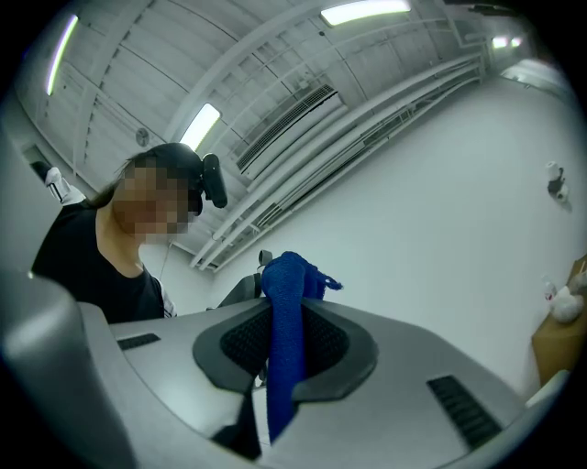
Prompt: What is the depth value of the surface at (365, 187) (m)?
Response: 1.183m

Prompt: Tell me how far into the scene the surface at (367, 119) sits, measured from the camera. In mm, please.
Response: 1065mm

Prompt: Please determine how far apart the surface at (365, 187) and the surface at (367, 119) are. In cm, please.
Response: 72.3cm

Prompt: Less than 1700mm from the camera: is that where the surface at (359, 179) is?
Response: yes

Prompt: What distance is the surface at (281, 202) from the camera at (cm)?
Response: 169.9cm

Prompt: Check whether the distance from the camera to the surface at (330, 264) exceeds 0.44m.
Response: yes

